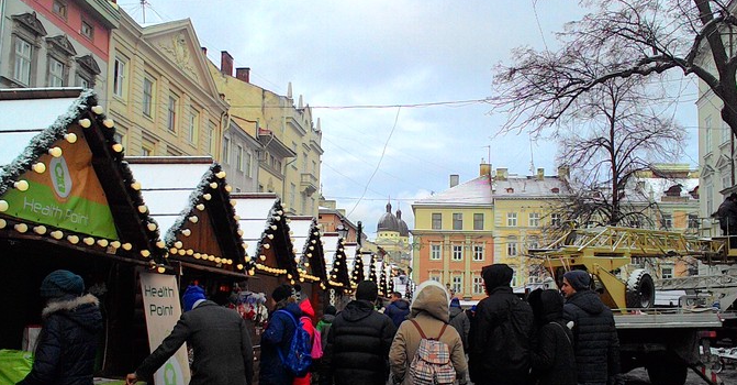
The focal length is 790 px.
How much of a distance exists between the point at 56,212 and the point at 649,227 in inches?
1368

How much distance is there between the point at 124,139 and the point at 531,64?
674 inches

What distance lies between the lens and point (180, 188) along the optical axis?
10291 mm

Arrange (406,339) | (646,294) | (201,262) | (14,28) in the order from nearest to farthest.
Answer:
(406,339) → (201,262) → (646,294) → (14,28)

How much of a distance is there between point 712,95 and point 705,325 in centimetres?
3055

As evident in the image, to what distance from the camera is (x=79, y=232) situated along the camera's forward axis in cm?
699

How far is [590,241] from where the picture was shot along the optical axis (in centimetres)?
1742

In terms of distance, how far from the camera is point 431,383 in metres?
6.33

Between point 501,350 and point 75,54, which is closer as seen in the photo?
point 501,350

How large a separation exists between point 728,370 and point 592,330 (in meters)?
15.7

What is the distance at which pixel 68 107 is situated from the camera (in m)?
6.57

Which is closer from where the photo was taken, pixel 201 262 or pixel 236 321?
pixel 236 321

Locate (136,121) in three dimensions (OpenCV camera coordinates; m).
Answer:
(-9.19, -2.81, 31.00)

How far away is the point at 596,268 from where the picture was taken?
16.6 meters

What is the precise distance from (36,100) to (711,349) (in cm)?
1516

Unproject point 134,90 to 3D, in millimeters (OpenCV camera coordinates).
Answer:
(-9276, -4026, 31032)

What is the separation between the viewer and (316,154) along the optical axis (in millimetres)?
65508

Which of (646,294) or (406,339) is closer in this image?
(406,339)

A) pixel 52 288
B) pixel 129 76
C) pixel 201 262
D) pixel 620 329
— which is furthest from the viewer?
pixel 129 76

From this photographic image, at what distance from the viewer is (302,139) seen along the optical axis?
60560mm

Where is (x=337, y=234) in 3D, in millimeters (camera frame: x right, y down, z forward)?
(-936, 1281, 23812)

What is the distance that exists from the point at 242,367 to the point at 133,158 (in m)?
5.73

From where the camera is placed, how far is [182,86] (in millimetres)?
36270
